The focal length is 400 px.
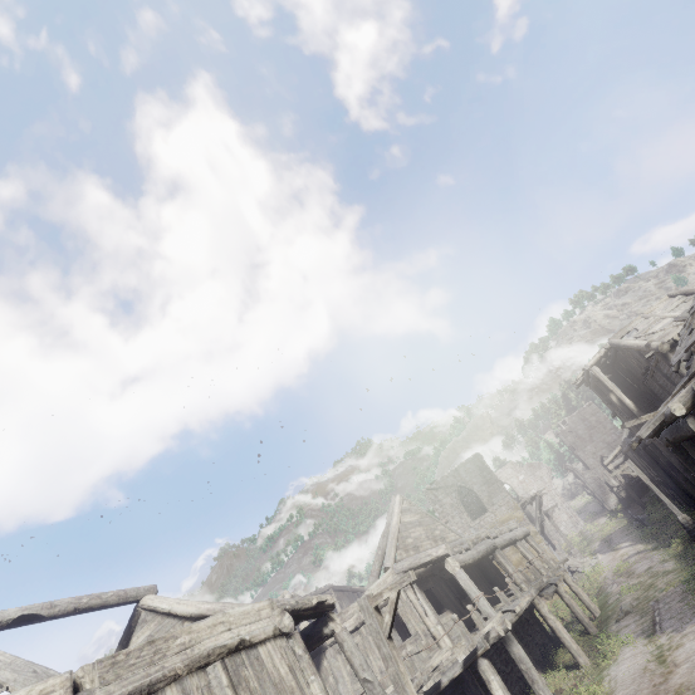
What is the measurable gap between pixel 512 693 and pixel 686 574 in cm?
951

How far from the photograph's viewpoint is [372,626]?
9106 mm

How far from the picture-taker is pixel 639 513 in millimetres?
39582

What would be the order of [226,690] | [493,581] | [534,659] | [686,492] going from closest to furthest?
[226,690]
[534,659]
[493,581]
[686,492]

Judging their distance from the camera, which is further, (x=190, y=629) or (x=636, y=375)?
(x=636, y=375)

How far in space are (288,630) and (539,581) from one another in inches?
475

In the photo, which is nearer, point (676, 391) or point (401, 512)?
point (676, 391)

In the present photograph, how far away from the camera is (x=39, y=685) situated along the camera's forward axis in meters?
6.24

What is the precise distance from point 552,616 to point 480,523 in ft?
56.9

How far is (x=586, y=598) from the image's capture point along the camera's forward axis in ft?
70.3

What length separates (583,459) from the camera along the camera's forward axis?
5224cm

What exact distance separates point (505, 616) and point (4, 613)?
14327 mm

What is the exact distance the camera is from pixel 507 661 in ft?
53.0

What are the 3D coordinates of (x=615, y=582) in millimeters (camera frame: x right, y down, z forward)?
(15704, 13738, 24168)

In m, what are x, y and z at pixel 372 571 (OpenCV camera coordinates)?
(1.20, 10.55, 19.47)

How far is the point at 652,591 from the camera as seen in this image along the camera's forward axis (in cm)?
1863

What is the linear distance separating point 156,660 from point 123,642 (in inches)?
263

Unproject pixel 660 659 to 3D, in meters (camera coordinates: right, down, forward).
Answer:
(8.77, 8.71, 11.64)

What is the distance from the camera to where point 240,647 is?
8.92m

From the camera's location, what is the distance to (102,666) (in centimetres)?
697

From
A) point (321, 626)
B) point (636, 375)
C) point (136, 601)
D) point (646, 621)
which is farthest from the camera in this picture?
point (636, 375)

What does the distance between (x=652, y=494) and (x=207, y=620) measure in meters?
49.9

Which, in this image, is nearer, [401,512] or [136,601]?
[136,601]
